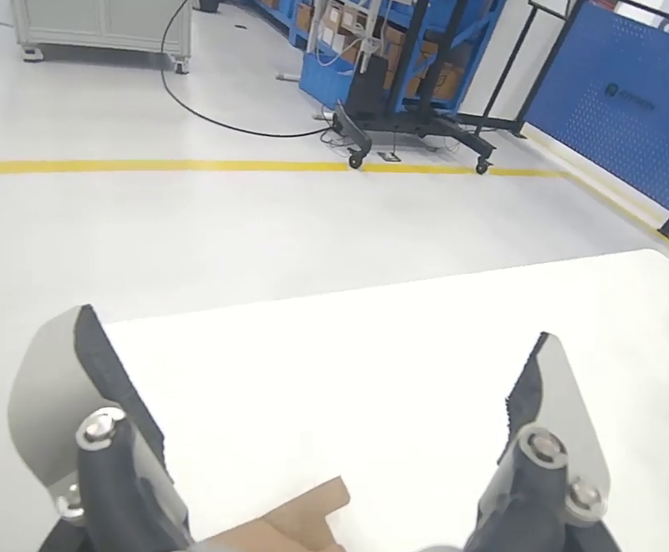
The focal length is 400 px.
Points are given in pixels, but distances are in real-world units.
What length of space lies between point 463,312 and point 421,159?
7.630 ft

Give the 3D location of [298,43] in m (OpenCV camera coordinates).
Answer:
(-0.351, -2.262, 4.082)

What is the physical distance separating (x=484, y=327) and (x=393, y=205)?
1.630m

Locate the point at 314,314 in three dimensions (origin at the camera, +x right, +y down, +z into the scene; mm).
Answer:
(-20, 38, 390)

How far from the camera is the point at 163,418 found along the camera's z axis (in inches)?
10.51

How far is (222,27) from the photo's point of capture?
13.386 ft

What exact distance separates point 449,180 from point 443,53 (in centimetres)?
73.8

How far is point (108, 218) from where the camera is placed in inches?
55.55

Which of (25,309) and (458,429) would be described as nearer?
(458,429)

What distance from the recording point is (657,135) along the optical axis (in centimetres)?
275.4

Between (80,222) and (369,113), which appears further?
(369,113)

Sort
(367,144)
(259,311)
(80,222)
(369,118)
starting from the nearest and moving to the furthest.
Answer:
(259,311), (80,222), (367,144), (369,118)

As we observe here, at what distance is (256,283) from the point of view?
1.339 m

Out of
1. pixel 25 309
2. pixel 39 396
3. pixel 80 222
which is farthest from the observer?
pixel 80 222

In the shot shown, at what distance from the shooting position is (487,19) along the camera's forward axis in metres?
2.829

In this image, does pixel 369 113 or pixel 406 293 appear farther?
pixel 369 113

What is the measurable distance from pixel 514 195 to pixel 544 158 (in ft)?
3.724

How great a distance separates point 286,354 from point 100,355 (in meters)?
0.251

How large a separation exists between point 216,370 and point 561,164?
12.245 ft

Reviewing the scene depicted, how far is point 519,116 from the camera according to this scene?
3.673 m

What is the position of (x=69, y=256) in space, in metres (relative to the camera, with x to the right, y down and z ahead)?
(-0.821, -0.062, 1.220)

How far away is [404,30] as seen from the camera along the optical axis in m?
2.732

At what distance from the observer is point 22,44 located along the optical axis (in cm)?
228.9
